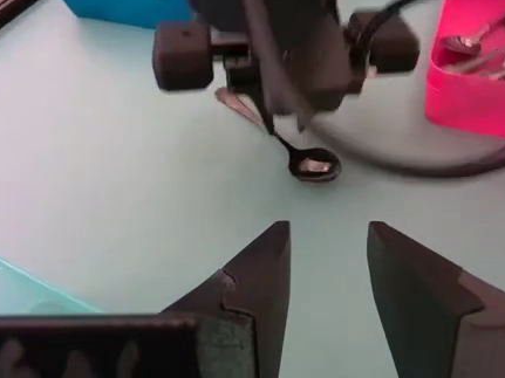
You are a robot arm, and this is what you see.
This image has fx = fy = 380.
**Using clock directions with 12 straight ahead, is the pink tray at x=477, y=104 nearer 3 o'clock or 9 o'clock for someone behind the camera facing the same way?
[A] 3 o'clock [B] 9 o'clock**
A

**Cropping away the half of the image without the part of the pink tray at x=477, y=104, which half would be kept, left or right?
[A] right [B] left**
A

